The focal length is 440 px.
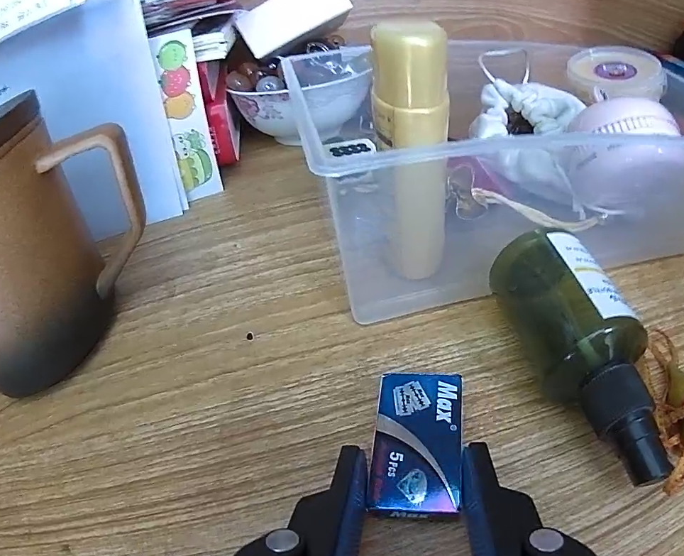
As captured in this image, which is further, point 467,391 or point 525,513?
point 467,391

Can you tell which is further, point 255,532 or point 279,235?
point 279,235

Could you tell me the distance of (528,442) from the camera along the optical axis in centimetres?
12.6

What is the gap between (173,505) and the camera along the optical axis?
0.124 metres

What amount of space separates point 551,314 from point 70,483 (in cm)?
18.5

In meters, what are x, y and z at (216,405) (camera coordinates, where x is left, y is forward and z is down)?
(0.048, 0.152, 0.045)

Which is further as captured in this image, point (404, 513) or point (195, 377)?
point (195, 377)

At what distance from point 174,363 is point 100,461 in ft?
0.169

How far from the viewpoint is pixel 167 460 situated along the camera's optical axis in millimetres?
137

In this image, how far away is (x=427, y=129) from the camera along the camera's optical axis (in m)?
0.137

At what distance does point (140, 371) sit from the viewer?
170 millimetres

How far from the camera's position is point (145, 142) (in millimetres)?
231

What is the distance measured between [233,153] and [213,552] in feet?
0.750

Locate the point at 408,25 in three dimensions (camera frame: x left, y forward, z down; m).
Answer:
(-0.018, 0.127, -0.084)

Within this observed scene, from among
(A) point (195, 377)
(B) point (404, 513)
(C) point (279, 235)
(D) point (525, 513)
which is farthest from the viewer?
(C) point (279, 235)

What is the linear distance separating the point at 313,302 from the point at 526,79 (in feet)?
0.699

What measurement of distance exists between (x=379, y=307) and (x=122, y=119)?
0.185 meters

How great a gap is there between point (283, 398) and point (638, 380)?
0.393 ft

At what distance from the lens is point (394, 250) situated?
14.8 centimetres

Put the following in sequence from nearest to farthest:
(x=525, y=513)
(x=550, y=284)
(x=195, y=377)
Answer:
(x=525, y=513)
(x=550, y=284)
(x=195, y=377)

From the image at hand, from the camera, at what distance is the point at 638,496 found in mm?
103

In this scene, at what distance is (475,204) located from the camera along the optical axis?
140mm

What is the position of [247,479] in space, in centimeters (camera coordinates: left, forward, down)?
(3.3, 12.9, 6.4)
